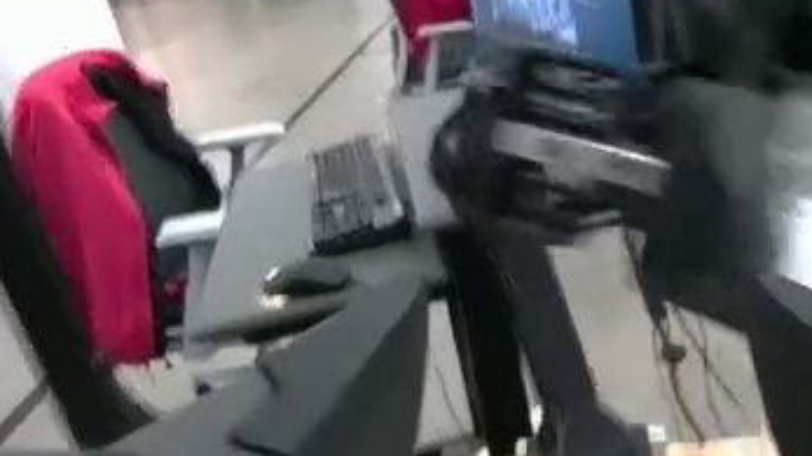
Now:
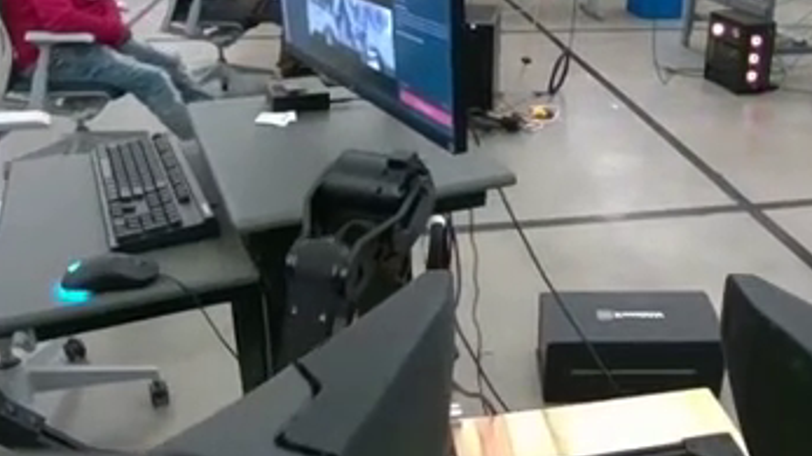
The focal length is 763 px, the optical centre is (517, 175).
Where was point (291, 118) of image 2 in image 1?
hidden
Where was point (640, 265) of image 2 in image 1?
out of view
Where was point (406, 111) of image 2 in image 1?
hidden
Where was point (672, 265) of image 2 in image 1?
out of view
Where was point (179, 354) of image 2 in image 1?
hidden
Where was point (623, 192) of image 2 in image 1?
out of view
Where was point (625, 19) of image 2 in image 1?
out of view
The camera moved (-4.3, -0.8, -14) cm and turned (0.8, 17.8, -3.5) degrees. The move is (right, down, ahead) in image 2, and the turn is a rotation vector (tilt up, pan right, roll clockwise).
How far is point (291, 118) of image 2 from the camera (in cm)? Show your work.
Same point in image 1: hidden, so can't triangulate
Depth by eye ~ 147.9 cm
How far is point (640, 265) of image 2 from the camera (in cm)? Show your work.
Same point in image 1: out of view, so can't triangulate
Depth by eye ~ 304.8 cm
